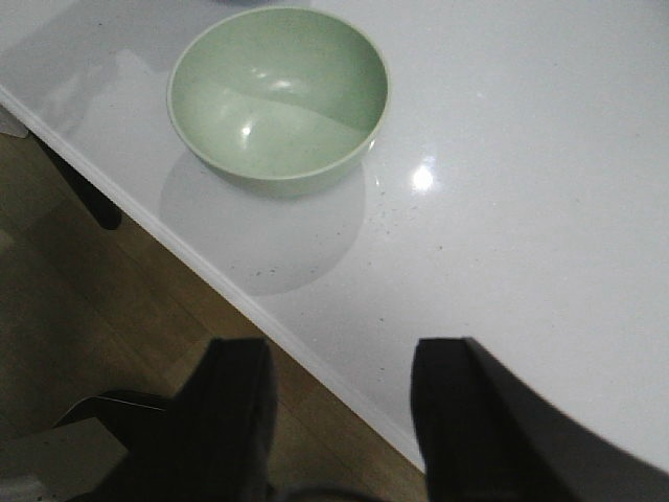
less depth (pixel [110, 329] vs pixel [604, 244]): pixel [604, 244]
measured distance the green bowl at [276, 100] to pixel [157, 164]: 9 centimeters
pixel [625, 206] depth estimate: 35 centimeters
